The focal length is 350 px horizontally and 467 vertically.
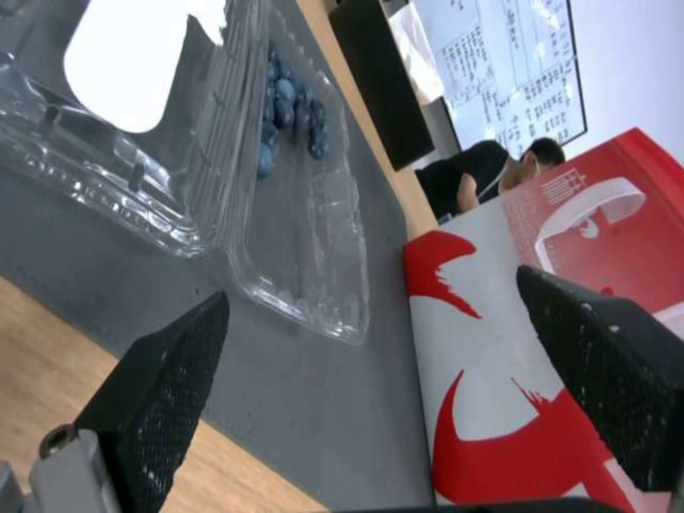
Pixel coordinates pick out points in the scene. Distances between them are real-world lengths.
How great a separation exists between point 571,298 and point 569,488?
0.262 meters

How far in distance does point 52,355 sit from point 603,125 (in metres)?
3.221

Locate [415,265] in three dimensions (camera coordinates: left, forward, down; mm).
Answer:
(-98, 460, 4)

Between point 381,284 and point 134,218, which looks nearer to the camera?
point 134,218

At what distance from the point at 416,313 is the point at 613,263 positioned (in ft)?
0.660

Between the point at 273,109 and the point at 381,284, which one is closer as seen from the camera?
the point at 273,109

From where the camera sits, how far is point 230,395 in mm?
166

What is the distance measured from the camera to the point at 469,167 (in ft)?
5.846

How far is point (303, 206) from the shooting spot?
284mm

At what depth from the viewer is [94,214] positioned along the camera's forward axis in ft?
0.441

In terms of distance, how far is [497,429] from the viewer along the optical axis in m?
0.324

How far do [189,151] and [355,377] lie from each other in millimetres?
172

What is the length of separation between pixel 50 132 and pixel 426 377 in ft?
1.178

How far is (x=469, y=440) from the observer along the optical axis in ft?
1.098

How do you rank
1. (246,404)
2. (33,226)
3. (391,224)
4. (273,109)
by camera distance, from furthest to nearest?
1. (391,224)
2. (273,109)
3. (246,404)
4. (33,226)

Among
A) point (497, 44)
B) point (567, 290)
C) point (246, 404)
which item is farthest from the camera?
point (497, 44)

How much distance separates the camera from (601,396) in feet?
0.267

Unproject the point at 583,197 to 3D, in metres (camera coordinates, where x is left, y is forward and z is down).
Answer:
(-0.221, 0.314, -0.045)

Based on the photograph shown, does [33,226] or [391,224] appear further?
[391,224]

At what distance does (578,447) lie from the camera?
28.4cm

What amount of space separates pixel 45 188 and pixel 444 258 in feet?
1.276

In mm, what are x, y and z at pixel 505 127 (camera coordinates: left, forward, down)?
(-1245, 2625, -770)

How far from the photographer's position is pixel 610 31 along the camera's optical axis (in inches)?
89.07
